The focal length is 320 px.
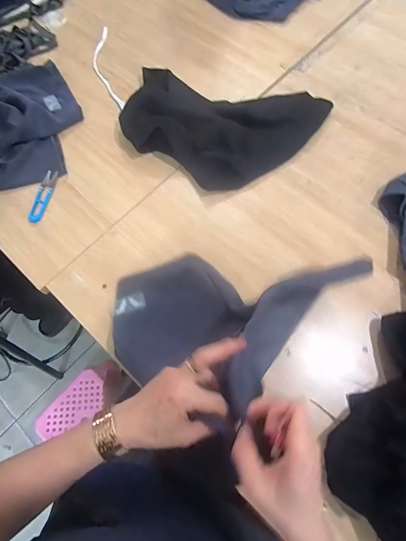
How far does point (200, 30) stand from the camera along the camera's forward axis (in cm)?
77.9

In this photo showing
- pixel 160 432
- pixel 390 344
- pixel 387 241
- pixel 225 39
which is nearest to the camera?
pixel 160 432

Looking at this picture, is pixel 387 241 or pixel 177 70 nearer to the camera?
pixel 387 241

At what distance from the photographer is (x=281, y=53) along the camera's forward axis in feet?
2.546

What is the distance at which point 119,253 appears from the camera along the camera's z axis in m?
0.592

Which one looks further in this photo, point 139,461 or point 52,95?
point 52,95

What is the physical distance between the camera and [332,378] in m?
0.512

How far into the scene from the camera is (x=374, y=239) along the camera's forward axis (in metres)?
0.591

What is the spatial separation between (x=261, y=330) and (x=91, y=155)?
521 millimetres

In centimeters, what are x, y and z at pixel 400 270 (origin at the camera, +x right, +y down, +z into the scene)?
(34.4, -0.2, 56.7)

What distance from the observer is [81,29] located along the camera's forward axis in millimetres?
812

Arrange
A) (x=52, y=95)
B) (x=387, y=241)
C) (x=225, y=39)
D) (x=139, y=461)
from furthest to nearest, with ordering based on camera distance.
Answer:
1. (x=225, y=39)
2. (x=52, y=95)
3. (x=387, y=241)
4. (x=139, y=461)

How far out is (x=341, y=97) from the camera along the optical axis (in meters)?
0.711

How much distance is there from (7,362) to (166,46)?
1191 mm

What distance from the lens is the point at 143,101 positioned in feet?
2.125

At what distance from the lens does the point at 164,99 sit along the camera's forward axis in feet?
2.128

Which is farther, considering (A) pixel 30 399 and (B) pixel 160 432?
(A) pixel 30 399

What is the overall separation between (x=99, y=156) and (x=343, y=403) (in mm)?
643

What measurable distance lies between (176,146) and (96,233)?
24.0 cm

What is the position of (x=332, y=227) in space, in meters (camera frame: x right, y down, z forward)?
(0.243, -0.082, 0.607)

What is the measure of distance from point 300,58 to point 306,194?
0.396 metres

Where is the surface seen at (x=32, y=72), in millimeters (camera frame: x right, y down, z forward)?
(-411, -476, 741)

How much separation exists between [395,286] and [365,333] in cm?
10.3
